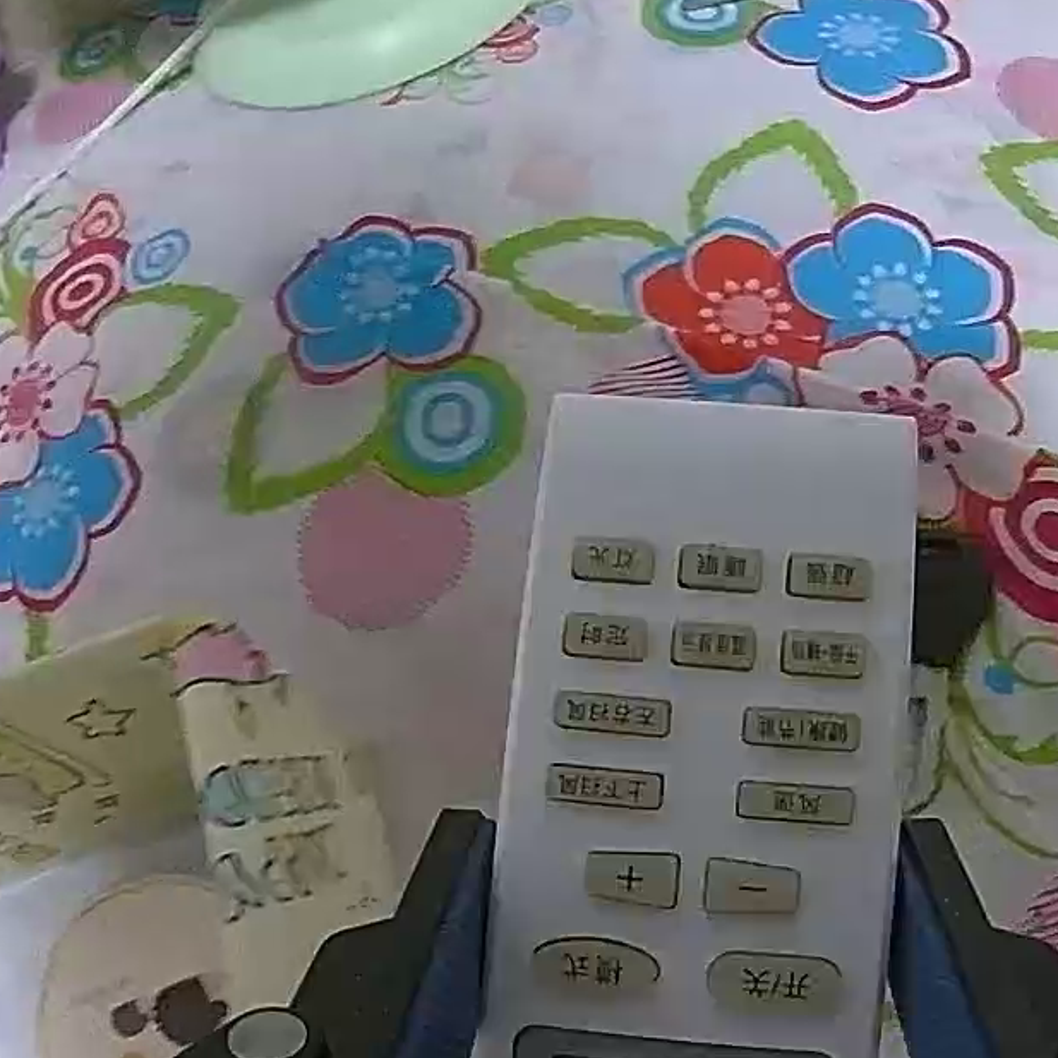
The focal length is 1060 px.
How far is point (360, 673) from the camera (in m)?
0.29
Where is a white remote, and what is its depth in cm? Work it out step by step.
Location: (693, 858)
Edges: (494, 882), (889, 921)
Apparent span = √((889 - 494)² + (921 - 882)²) = 397 px
Physical span ≈ 4.3 cm
Depth = focal length × physical span / apparent span = 1060 × 4.3 / 397 = 11.5 cm
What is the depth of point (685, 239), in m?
0.34
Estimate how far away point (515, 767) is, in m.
0.11
